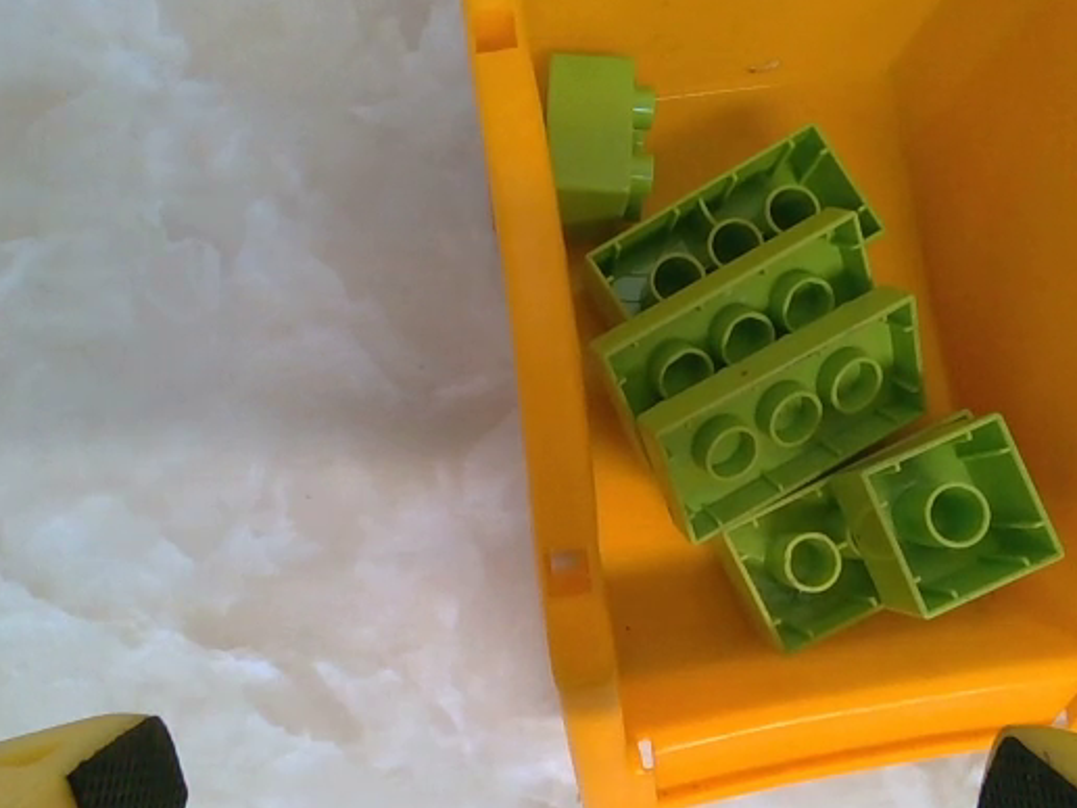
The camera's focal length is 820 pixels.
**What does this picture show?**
An orange plastic bin holding several green toy building blocks sits on a pale marbled surface, with gripper fingertips visible at the bottom corners.

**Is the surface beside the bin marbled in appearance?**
Yes, it is.

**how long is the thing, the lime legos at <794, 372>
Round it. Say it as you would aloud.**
six centimetres

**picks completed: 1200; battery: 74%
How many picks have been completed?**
1200 picks have been completed.

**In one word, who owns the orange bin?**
Unknown

